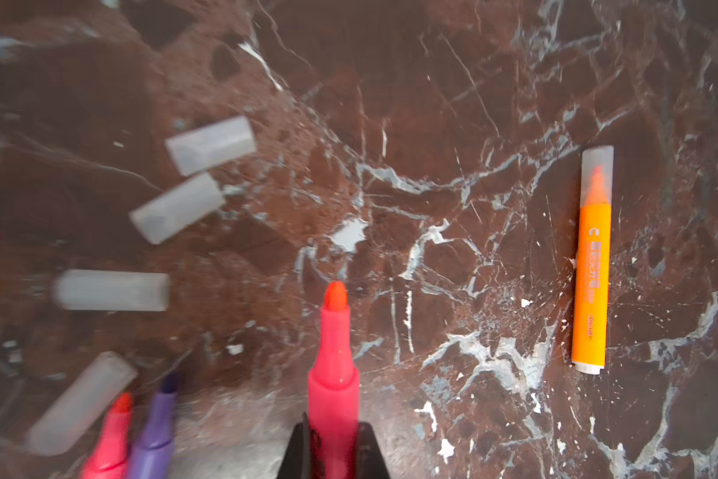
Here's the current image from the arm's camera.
how wide the pen cap at <91, 392> is? Roughly is fine.
About 16 mm.
the pink pen at <104, 473> vs the orange pen at <595, 201>, which is further away
The orange pen.
Distance of the pen cap at <91, 392> from the lens? Roughly is fine.
About 121 mm.
What is the direct line distance between the orange pen at <595, 201> and the pen cap at <91, 392>? Roughly is fine.
About 286 mm.
